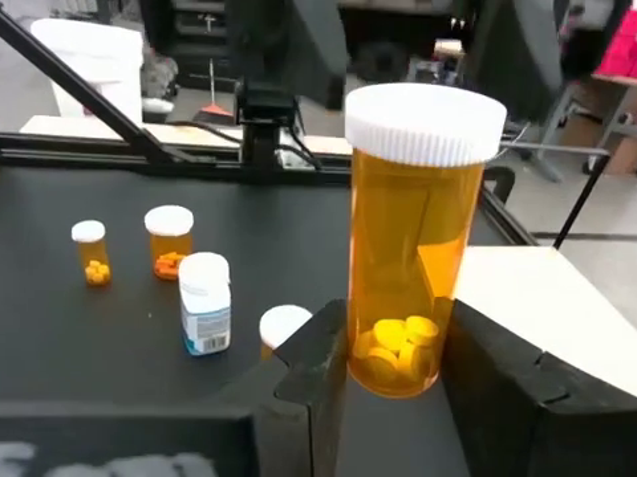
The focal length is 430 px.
Q: To get the white bottle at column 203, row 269 over to the white cap at column 418, row 125, would it have to go right or left in the image?
A: right
Q: Assuming the white cap at column 418, row 125 stays put, should the white bottle be carried down or up in the picture to reach it?
A: up
Q: Is the white bottle less wide than 9.5 centimetres?
A: yes
Q: To reach the white cap at column 418, row 125, which is stationary, would the white bottle move closer to the camera or farther from the camera?
A: closer
